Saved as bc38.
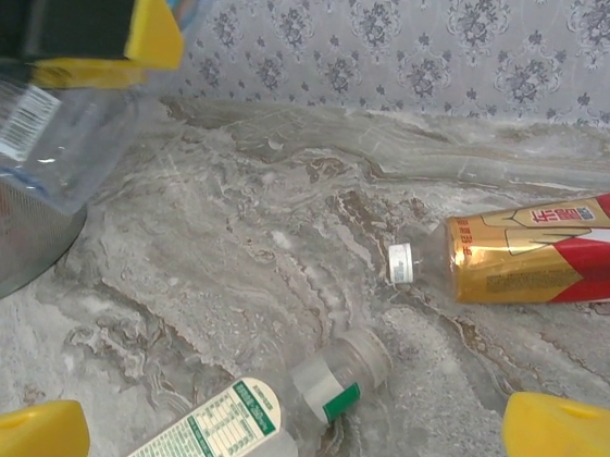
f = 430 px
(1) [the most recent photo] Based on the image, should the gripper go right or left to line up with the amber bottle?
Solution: Right
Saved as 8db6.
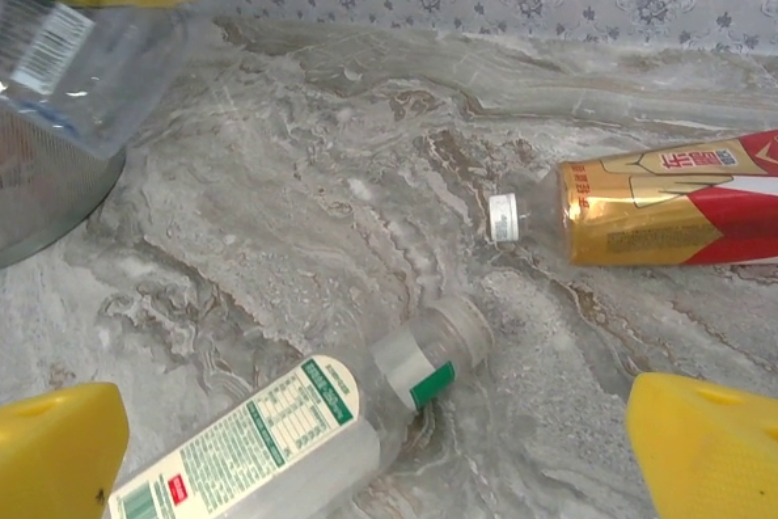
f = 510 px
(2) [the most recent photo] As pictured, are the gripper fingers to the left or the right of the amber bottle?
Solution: Left
